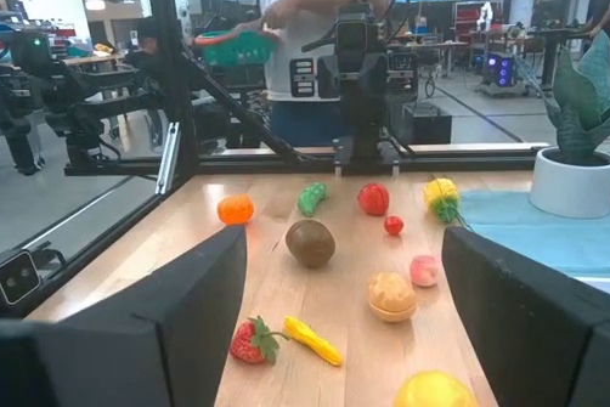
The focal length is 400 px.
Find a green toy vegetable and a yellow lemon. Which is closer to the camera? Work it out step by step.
Green toy vegetable: at (315, 192), depth ~ 61.5 cm
Yellow lemon: at (430, 389), depth ~ 24.2 cm
Compare the depths: 24.2 < 61.5
Answer: yellow lemon
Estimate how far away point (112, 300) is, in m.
0.067
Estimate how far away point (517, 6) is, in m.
4.368
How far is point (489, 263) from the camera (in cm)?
8.4
